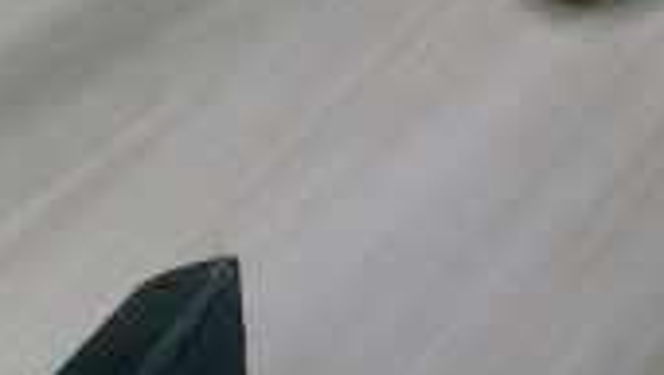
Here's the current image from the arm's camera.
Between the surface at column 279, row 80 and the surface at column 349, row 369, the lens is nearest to the surface at column 349, row 369.
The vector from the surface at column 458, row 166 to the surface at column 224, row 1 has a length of 3.2 inches.
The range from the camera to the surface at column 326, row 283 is 6.8 inches.
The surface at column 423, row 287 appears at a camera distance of 6.7 inches.
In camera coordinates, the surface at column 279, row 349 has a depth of 6.4 inches.
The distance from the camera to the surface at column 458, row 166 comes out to 7.4 inches.
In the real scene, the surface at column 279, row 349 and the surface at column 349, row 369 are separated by 0.6 inches, point to point.
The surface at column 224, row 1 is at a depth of 9.0 inches.
